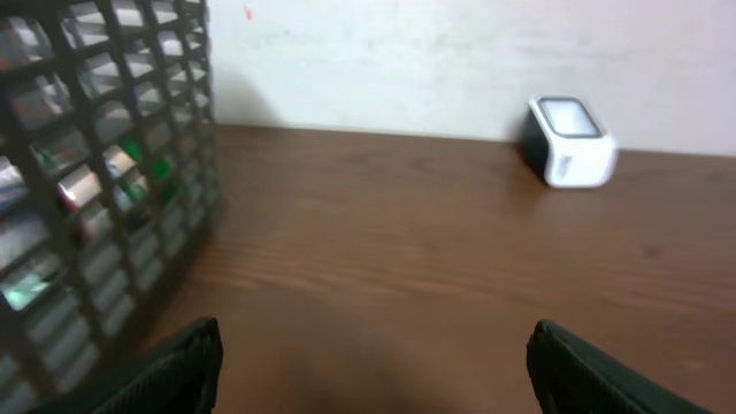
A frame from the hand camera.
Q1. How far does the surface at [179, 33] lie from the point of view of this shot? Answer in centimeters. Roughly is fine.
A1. 26

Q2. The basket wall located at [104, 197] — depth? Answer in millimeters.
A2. 202

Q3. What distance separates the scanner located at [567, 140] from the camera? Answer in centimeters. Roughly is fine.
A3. 47

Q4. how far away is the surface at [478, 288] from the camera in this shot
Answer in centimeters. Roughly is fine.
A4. 34

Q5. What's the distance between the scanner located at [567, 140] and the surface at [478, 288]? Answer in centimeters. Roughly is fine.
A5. 25

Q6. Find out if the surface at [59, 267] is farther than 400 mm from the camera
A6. no

